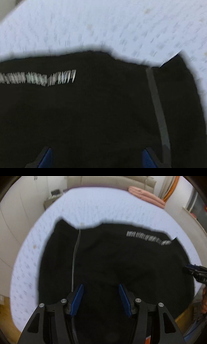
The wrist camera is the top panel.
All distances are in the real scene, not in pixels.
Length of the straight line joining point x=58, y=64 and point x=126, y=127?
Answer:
167 mm
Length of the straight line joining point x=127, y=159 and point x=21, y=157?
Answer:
141 mm
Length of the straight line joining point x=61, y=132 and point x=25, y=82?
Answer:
119 mm
